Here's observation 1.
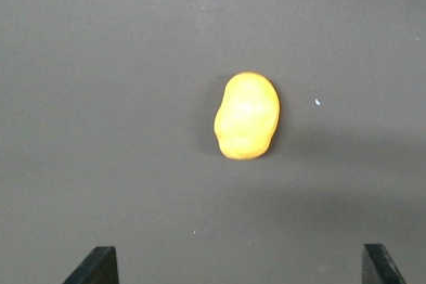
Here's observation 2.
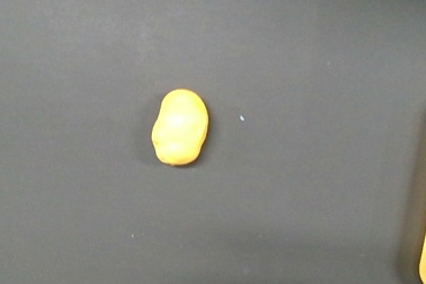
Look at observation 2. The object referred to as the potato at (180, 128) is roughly 9.4 centimetres long.
